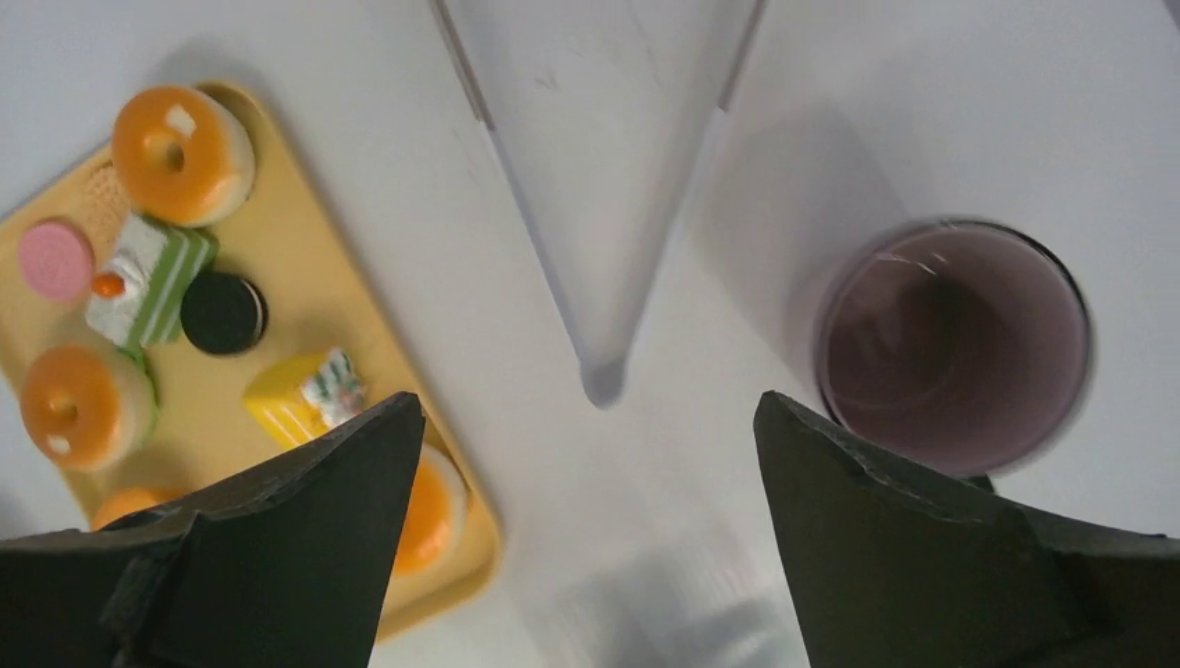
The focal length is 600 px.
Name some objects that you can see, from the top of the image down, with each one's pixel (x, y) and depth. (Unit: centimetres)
toy donut: [178, 155], 29.6 cm
yellow tray: [281, 238], 31.7 cm
pink toy macaron: [54, 259], 33.3 cm
green toy cake slice: [134, 302], 30.2 cm
black toy cookie: [223, 313], 31.6 cm
brown cup: [962, 348], 26.7 cm
metal tongs: [603, 384], 30.1 cm
yellow toy cake: [298, 400], 27.8 cm
toy donut: [85, 408], 30.8 cm
toy donut: [433, 526], 28.6 cm

